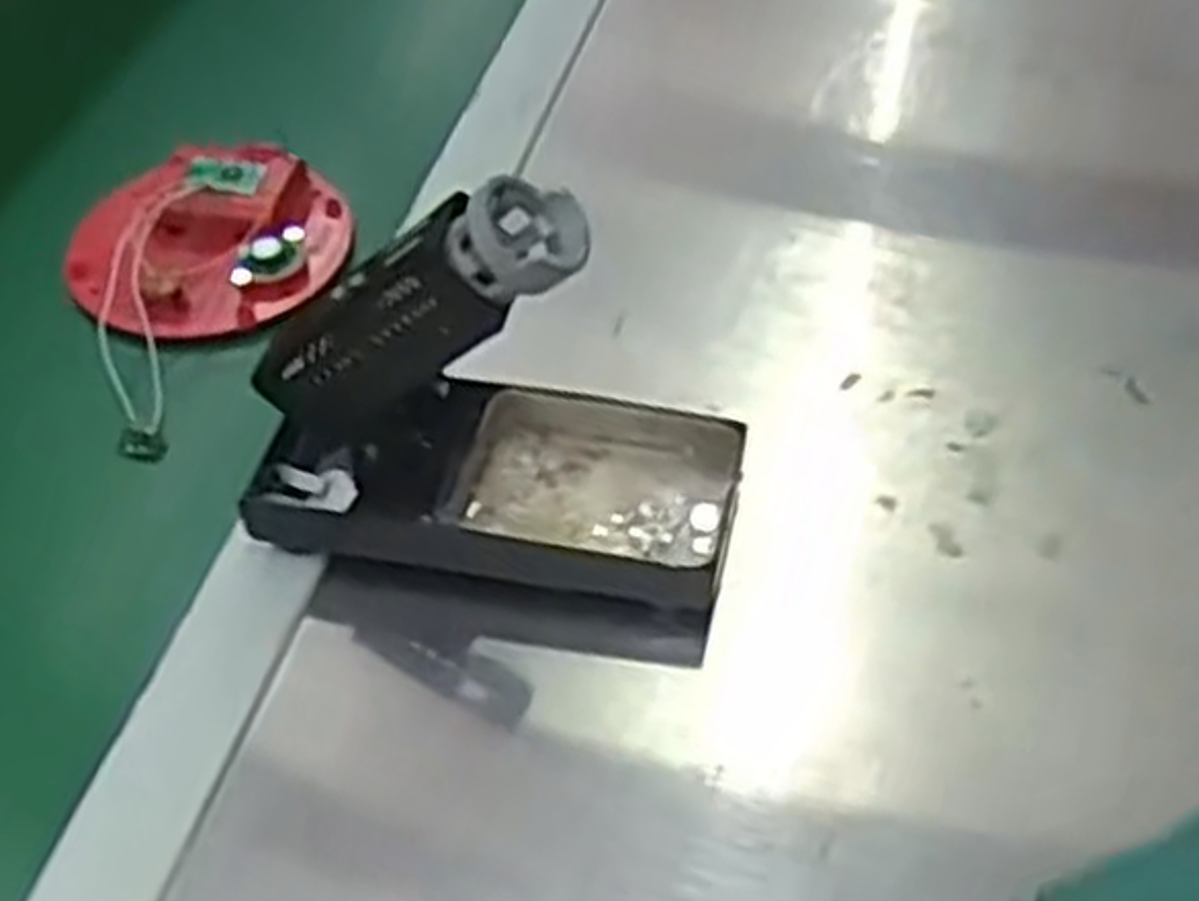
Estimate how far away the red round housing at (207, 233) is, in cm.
63.8
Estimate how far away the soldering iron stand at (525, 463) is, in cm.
47.9
